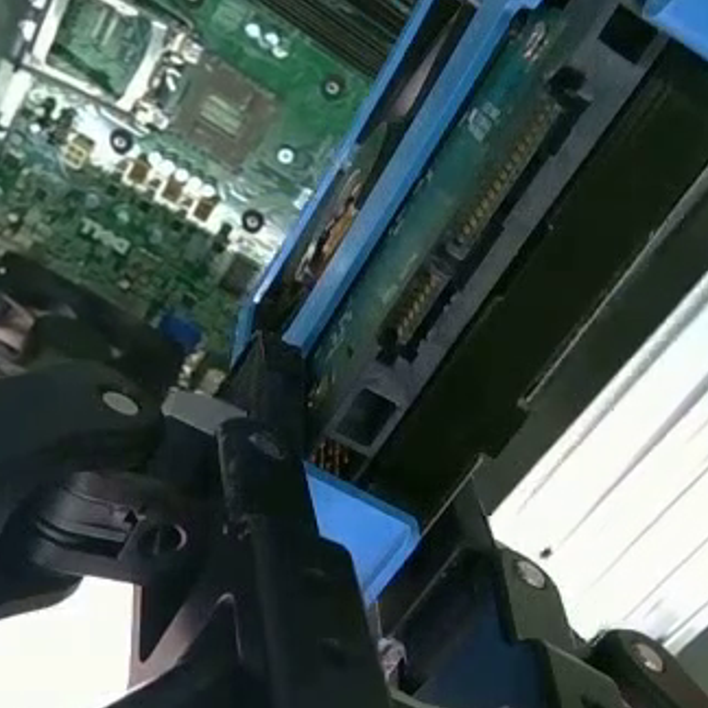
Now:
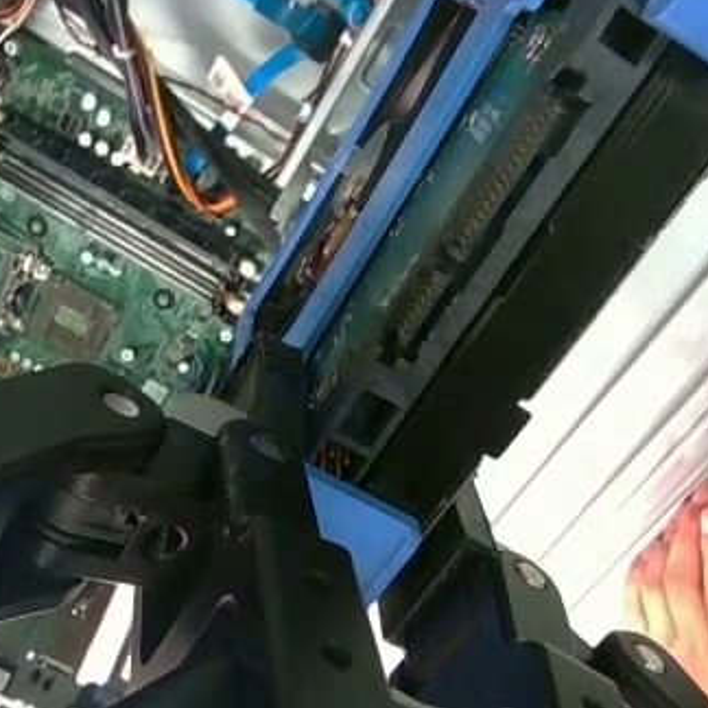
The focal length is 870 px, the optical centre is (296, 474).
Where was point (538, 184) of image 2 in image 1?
moved
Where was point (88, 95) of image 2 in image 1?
out of view
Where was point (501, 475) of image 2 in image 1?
hidden
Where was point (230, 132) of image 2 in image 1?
out of view
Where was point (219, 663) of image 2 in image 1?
on the gripper
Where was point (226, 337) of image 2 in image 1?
hidden
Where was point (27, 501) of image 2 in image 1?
on the gripper
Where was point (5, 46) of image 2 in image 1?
out of view
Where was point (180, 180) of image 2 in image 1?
out of view
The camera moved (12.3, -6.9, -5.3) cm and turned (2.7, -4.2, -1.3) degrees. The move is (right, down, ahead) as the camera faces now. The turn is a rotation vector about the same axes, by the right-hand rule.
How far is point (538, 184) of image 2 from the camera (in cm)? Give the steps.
Match in image 1: it moved, so can't triangulate
Estimated depth ≈ 11.5 cm
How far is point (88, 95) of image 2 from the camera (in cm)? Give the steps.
Match in image 1: out of view, so can't triangulate
Estimated depth ≈ 41.3 cm
